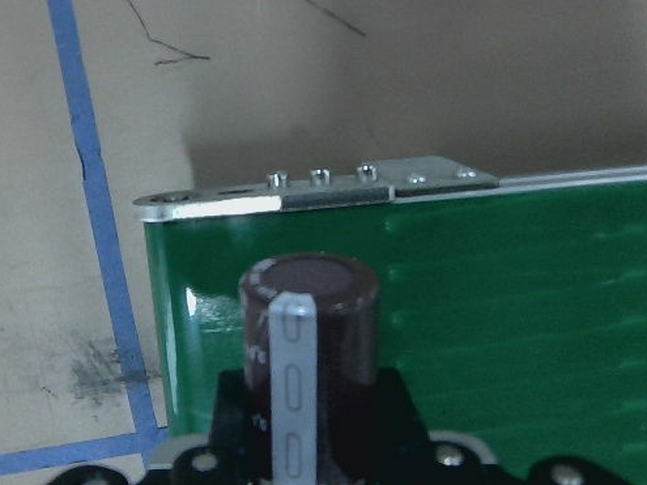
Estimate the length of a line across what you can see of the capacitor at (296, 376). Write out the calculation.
Actual span ≈ 2.9 cm
Opposite edges: (244, 376), (375, 378)
Apparent span = sqrt((375 - 244)^2 + (378 - 376)^2) = 131 px
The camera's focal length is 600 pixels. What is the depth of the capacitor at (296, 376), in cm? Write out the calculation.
Depth = focal length * actual span / apparent span = 600 * 2.9 / 131 = 13.3 cm
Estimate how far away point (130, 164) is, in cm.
25.7
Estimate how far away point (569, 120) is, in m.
0.253
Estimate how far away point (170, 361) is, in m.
0.198
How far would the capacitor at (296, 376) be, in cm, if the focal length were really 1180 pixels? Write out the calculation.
Depth = focal length * actual span / apparent span = 1180 * 2.9 / 131 = 26.1 cm
